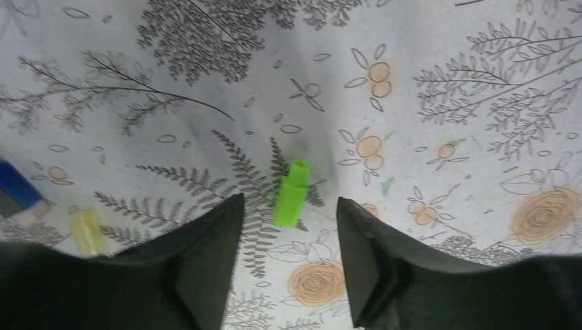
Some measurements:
Projected onto the approach axis, the distance from the fingertips to the green cap located at <292, 196> comes to 0.5 cm.
In this image, the depth of the dark blue pen cap located at <18, 192> is roughly 13.9 cm.
To line the gripper up with the green cap located at <292, 196>, it needs to move 0.2 cm to the right.
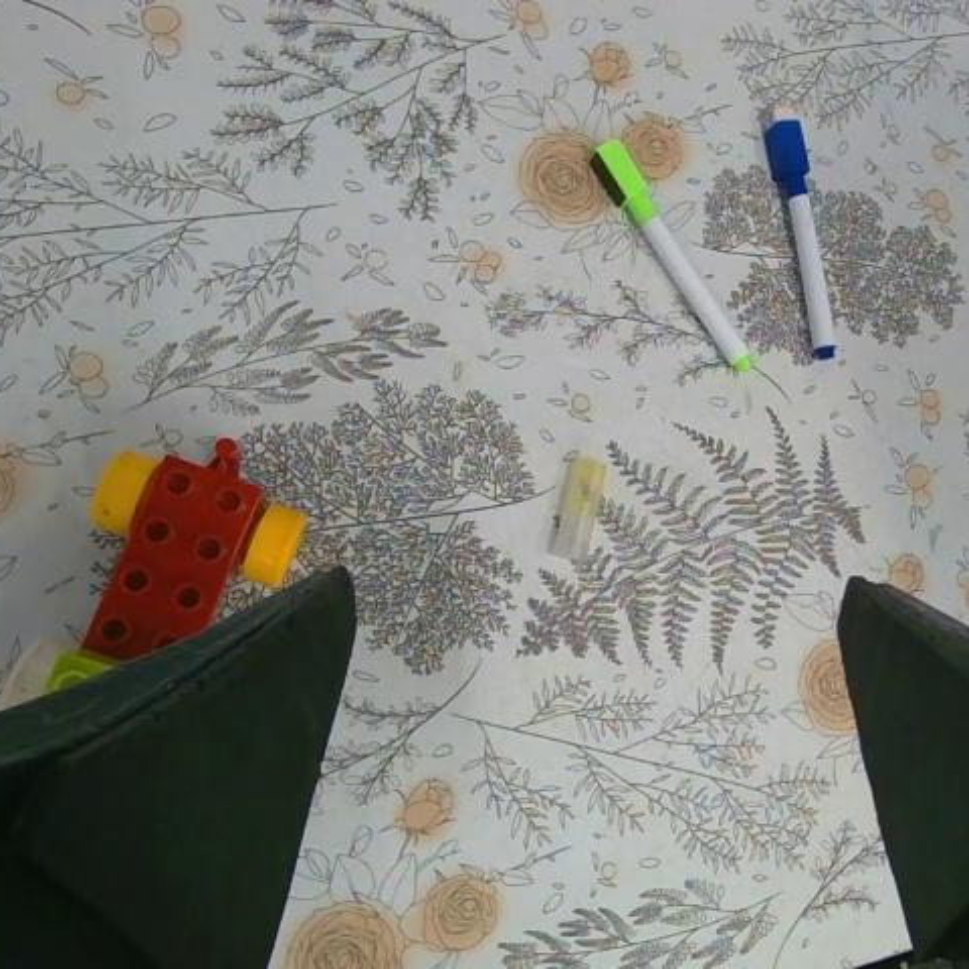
Projected onto the approach axis, the distance from the fingertips to the blue cap located at <784, 140> comes to 27.4 cm.
In this image, the depth of the green cap located at <612, 160> is roughly 34.5 cm.
To line the gripper up with the green cap located at <612, 160>, it needs to move 0.4 cm to the right.
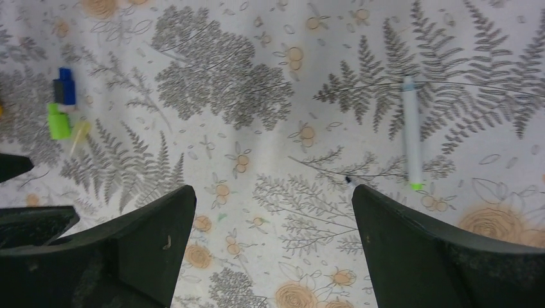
Projected onto the approach axis, the distance from the fingertips to the green cap located at <57, 118> comes to 11.9 cm.
In this image, the depth of the white-barrelled pen located at <413, 152> is roughly 20.3 cm.
To line the gripper up with the green cap located at <57, 118>, it needs to move 21.1 cm to the left.
